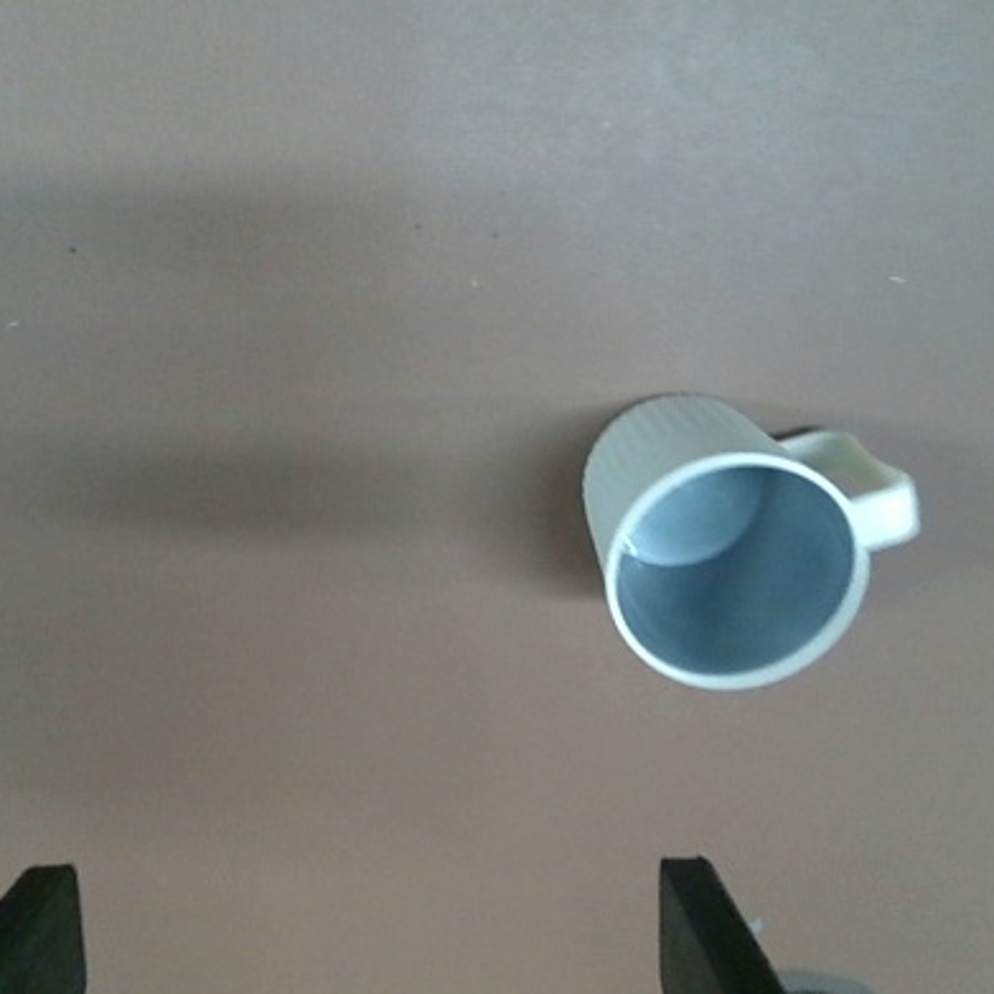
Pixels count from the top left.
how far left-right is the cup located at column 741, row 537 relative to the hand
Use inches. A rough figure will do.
5 inches to the right
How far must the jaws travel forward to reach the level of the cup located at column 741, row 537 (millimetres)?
roughly 245 millimetres
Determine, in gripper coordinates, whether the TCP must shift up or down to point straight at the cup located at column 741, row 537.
up
